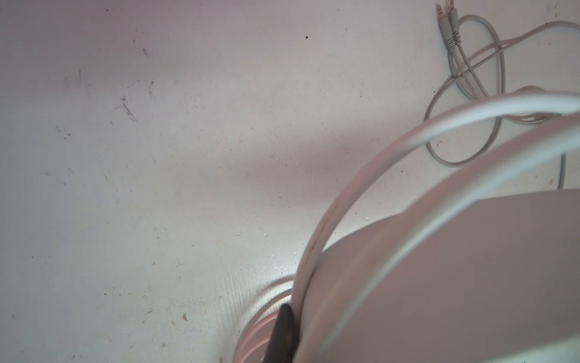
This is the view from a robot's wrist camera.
Q1. i need the depth for the spot at pixel column 516, row 57
Give it in centimeters. Return JSON.
A1. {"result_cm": 27.9}

Q2. Give me the depth of the spot at pixel column 390, row 20. Give it in centimeters. Return JSON.
A2. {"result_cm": 25.1}

Q3. I want to know how far the spot at pixel column 477, row 68 is from the camera. Give it in centimeters. Return JSON.
A3. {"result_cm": 27.2}

Q4. Estimate the real-world distance between the spot at pixel column 34, row 68 and the spot at pixel column 264, row 158. Give it in centimeters. Return JSON.
A4. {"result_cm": 20.6}

Q5. Estimate the true distance between the spot at pixel column 477, row 68 and the spot at pixel column 232, row 155. Give it in centimeters. Return JSON.
A5. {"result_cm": 30.0}

